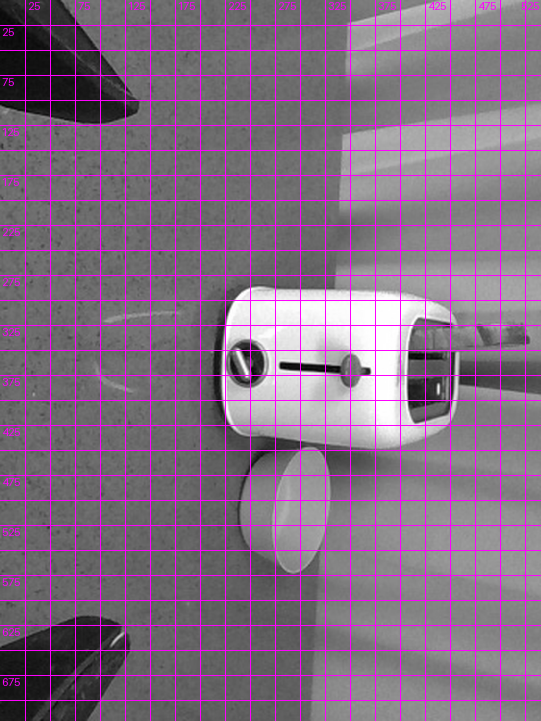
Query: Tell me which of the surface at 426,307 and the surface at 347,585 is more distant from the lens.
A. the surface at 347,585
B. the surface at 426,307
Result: A
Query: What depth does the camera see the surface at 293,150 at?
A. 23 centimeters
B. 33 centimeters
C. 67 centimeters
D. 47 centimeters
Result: C
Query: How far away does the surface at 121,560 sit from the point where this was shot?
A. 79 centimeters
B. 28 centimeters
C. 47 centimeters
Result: C
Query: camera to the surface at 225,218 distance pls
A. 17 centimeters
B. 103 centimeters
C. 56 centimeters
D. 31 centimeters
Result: C
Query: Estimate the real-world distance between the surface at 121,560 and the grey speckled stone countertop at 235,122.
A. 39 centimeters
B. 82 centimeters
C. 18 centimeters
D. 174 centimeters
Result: A
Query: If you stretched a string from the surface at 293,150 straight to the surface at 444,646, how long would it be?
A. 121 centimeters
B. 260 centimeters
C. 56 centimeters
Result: C
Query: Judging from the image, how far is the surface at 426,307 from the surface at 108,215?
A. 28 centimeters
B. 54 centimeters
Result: A
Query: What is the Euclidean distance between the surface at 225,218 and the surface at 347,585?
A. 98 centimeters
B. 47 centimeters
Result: B
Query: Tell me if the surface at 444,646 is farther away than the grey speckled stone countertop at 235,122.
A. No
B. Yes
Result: B
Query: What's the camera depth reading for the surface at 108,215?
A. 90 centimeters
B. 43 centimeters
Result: B
